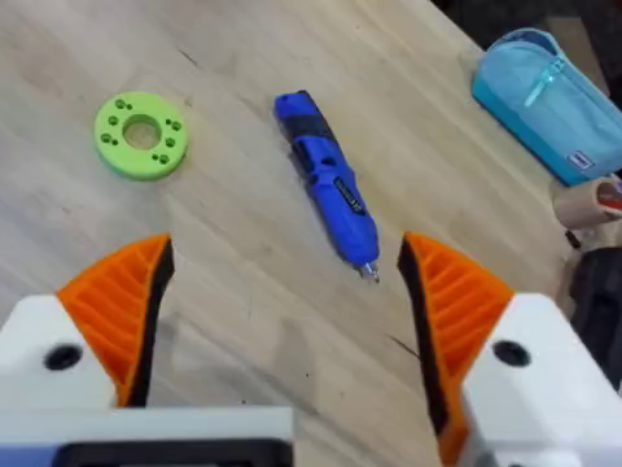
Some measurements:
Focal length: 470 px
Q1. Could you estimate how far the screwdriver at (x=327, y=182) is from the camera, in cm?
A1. 49.6

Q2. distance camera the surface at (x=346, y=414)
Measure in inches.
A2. 19.5

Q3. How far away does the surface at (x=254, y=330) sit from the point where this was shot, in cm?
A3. 47.6

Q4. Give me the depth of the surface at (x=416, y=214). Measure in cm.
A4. 58.1

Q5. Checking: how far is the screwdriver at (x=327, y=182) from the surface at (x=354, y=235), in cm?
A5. 6.2

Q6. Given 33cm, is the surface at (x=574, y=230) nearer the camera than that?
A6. No

